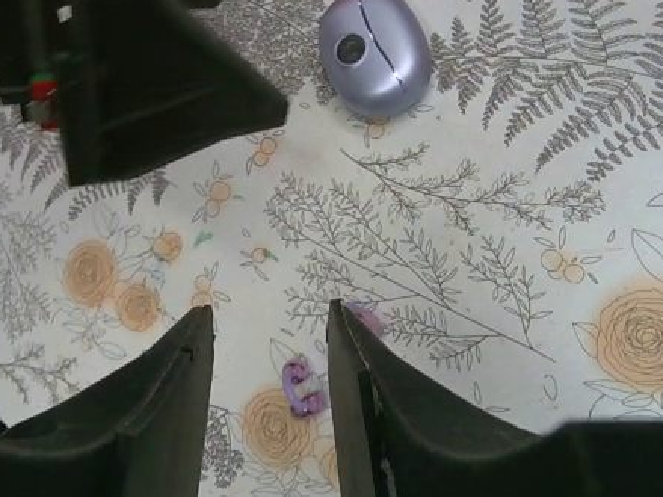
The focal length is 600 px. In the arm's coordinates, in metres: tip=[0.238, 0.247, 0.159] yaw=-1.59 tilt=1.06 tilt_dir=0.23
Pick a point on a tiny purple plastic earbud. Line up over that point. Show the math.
Tiny purple plastic earbud: pixel (296, 372)
Where the gripper would land: (398, 321)
Gap right in the picture ≈ -0.049 m
Gap up in the picture ≈ -0.025 m
Picture right, in the arm's axes = (cos(yaw), sin(yaw)) = (cos(-1.59), sin(-1.59)) = (-0.019, -1.000)
Picture up, in the arm's axes = (-sin(yaw), cos(yaw)) = (1.000, -0.019)
Move = gap right × picture right + gap up × picture up = -0.049 × (-0.019, -1.000) + (-0.025) × (1.000, -0.019) = (-0.024, 0.049) m
Target = tip + move = (0.238, 0.247) + (-0.024, 0.049) = (0.214, 0.296) m
Length of the move = √((-0.024)² + 0.049²) = 0.055 m
Lined up to begin with (within 0.02 m)? 0.055 ≥ 0.02, so no
